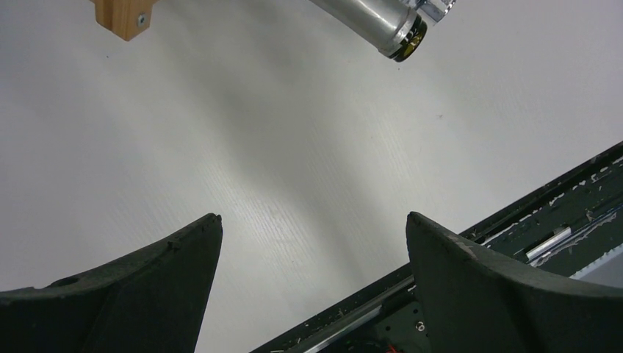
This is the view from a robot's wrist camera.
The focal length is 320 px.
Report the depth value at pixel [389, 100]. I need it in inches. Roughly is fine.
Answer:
14
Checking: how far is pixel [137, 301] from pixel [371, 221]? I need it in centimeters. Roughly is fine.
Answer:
31
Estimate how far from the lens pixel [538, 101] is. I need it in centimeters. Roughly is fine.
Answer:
38
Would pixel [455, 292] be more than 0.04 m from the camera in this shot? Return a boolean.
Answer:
true
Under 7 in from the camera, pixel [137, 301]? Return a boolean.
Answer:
true
